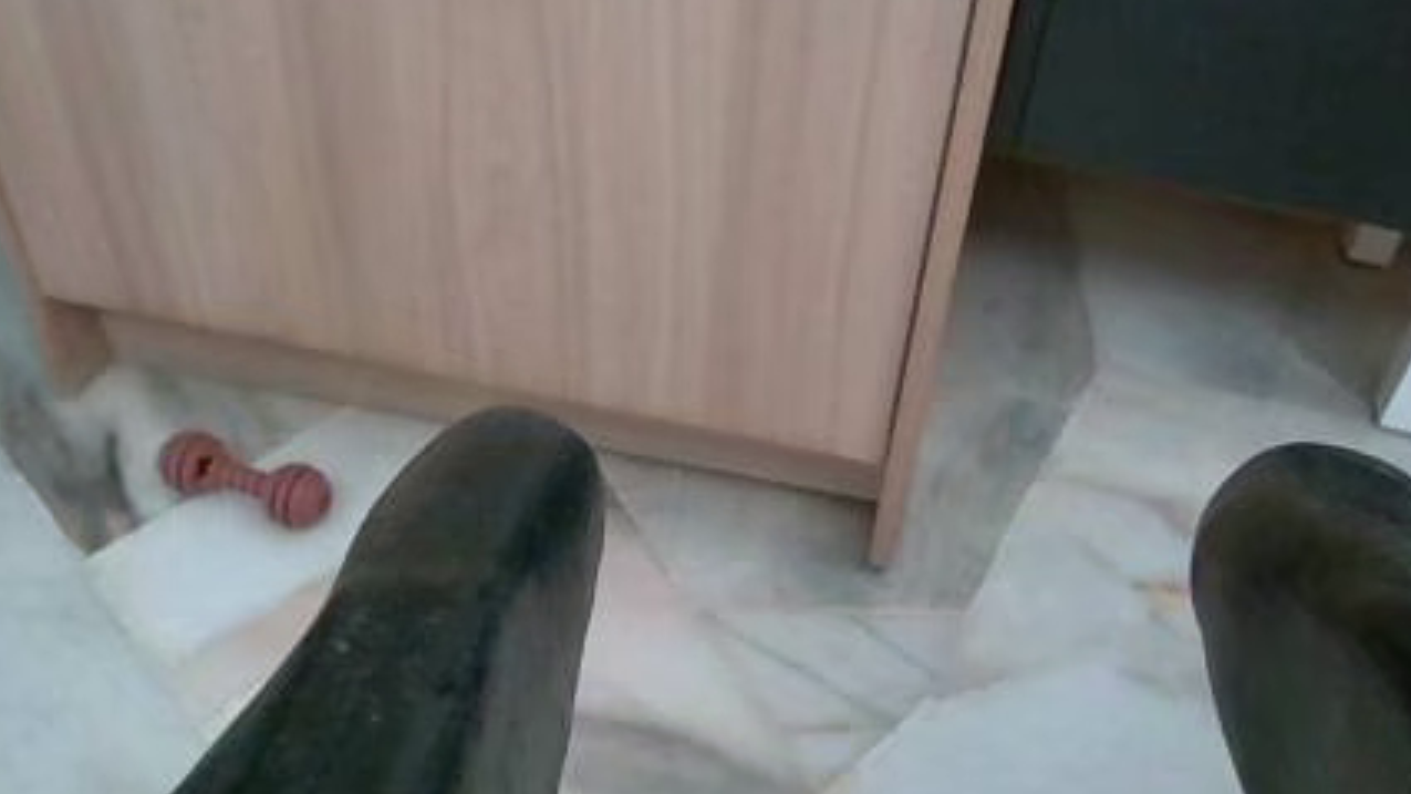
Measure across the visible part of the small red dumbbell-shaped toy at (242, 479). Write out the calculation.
Real span ~ 11.3 cm
Opposite edges: (161, 453), (331, 508)
Span in pixels = sqrt((331 - 161)**2 + (508 - 453)**2) = 179 px
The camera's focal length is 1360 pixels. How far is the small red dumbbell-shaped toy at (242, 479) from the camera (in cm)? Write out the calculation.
Distance from the camera = focal length * real span / span in pixels = 1360 * 11.3 / 179 = 85.9 cm
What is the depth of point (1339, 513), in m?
0.090
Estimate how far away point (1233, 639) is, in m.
0.101
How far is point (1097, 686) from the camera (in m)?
0.809
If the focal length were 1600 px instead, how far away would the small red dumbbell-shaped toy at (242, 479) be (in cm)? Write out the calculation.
Distance from the camera = focal length * real span / span in pixels = 1600 * 11.3 / 179 = 101.0 cm
